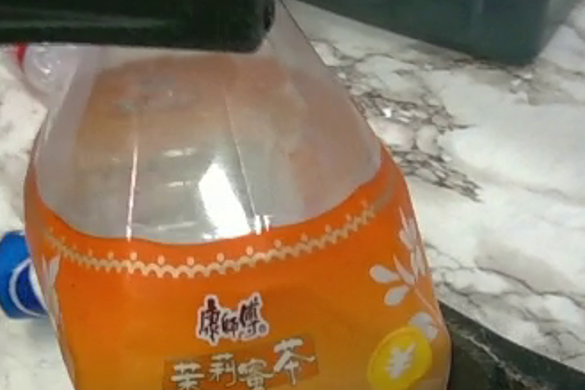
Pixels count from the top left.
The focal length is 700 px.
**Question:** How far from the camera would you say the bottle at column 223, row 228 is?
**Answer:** about 96 mm

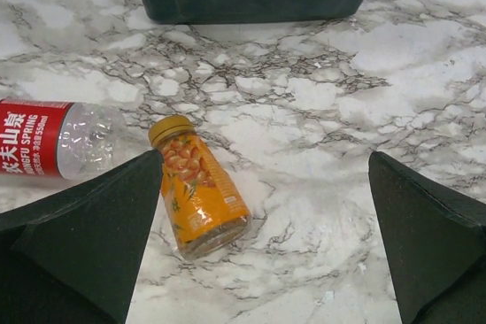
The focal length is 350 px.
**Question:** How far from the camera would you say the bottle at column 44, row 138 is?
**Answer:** about 263 mm

